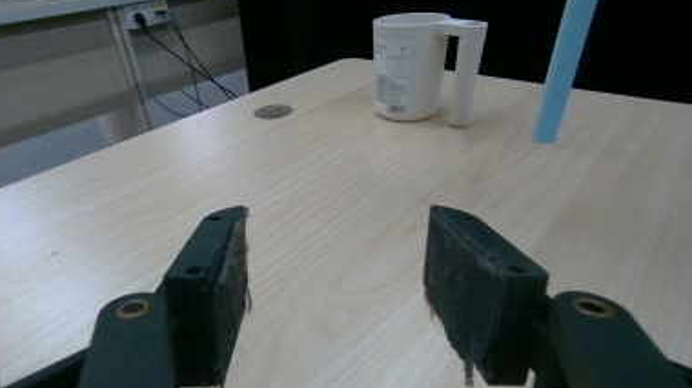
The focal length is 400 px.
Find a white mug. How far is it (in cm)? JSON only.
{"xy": [412, 35], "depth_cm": 36.9}
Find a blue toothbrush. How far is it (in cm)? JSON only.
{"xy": [550, 124], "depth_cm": 20.9}
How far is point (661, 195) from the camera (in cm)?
28.3
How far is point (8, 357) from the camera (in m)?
0.204
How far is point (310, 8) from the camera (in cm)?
127.3
